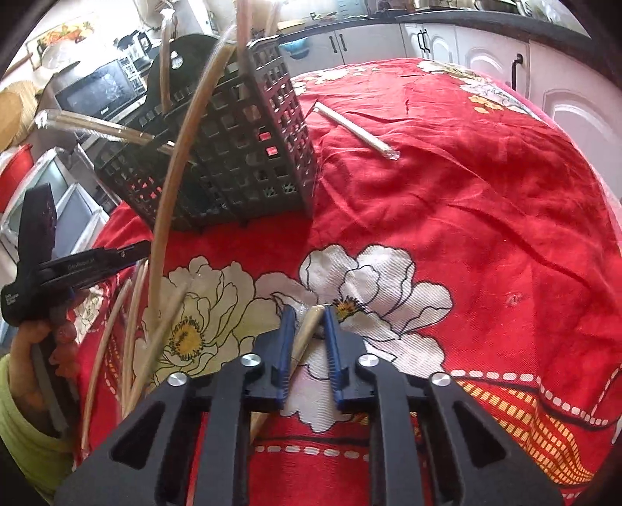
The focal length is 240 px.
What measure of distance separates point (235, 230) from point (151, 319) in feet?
0.310

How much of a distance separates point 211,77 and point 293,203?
0.101m

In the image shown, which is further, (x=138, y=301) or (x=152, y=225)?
(x=152, y=225)

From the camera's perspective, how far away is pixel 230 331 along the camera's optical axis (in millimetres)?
131

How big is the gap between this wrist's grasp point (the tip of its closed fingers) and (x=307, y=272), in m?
0.029

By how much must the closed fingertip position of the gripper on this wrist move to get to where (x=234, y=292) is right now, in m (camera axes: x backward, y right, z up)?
(-0.017, -0.048, 0.014)

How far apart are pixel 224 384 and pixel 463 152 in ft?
0.659

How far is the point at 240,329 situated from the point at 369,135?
179 millimetres

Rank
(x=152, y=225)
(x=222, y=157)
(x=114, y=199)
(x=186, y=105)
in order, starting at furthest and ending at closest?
(x=114, y=199) → (x=152, y=225) → (x=222, y=157) → (x=186, y=105)

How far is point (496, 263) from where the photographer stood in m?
0.100

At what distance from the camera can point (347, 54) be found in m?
1.073

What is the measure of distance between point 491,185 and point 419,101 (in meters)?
0.166

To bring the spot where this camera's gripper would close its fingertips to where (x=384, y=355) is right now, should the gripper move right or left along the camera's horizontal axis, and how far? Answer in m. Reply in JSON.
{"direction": "right", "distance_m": 0.033}

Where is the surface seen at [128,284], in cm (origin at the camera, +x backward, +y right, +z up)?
(-19.2, -18.4, -2.9)

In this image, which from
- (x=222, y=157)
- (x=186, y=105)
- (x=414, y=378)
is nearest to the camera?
(x=414, y=378)

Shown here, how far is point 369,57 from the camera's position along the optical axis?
3.486ft

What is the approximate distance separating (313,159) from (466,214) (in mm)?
123

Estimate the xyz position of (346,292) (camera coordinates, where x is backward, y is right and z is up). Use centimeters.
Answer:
(-12.4, 2.0, -1.9)

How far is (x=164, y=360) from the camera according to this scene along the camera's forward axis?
129mm

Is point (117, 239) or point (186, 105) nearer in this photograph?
point (186, 105)

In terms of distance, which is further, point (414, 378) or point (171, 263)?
point (171, 263)

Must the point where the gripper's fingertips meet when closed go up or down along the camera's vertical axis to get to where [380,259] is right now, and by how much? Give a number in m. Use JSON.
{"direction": "up", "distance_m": 0.034}

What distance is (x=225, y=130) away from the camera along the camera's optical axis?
0.387 feet

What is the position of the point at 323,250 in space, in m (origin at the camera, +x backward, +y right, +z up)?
(-0.145, 0.009, 0.003)

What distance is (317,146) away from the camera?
216 millimetres

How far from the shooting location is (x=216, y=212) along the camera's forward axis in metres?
0.183

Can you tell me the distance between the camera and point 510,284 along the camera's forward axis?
0.298ft
